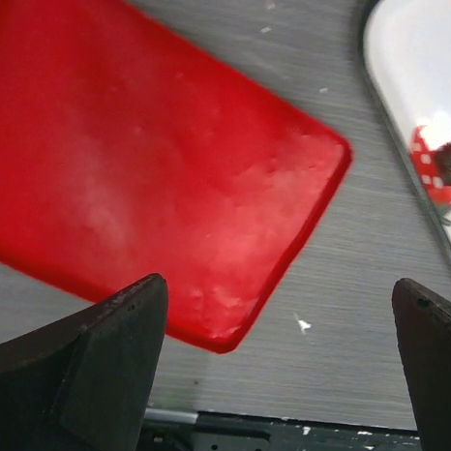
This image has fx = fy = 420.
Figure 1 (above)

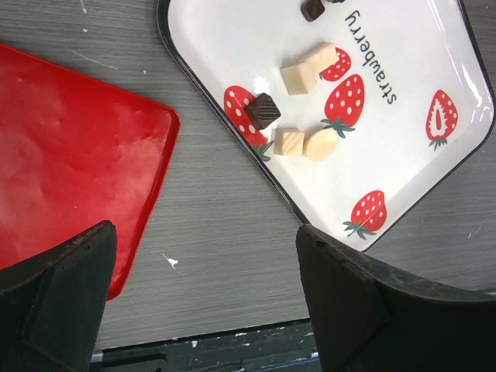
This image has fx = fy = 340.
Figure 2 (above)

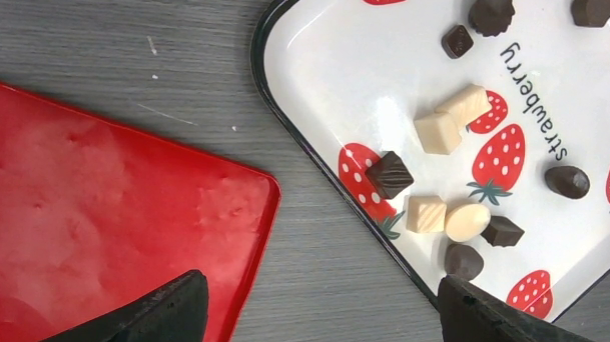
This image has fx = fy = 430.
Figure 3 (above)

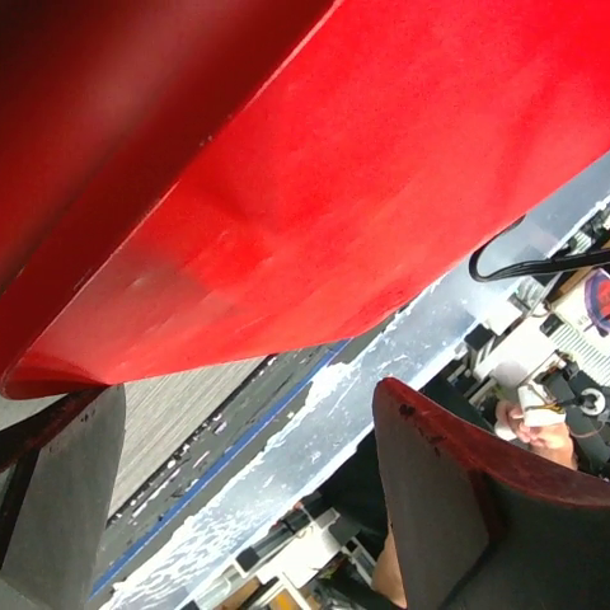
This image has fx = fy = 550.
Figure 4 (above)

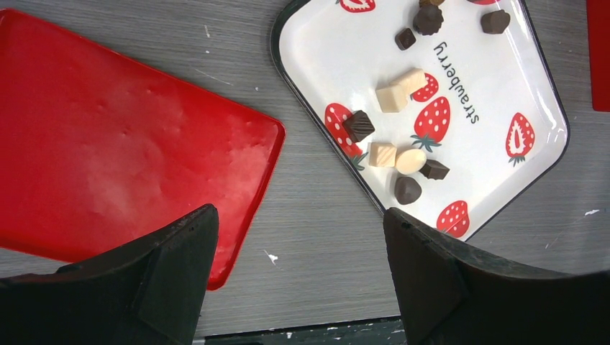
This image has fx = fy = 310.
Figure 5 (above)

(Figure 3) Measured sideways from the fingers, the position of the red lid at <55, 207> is 17 centimetres to the left.
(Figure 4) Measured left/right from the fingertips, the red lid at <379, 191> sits 3 centimetres to the right.
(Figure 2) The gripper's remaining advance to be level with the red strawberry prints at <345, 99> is 21 centimetres.
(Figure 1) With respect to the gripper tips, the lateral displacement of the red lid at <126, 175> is 11 centimetres to the left.
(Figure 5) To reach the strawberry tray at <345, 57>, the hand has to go right.
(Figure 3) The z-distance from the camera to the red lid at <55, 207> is 27 centimetres.
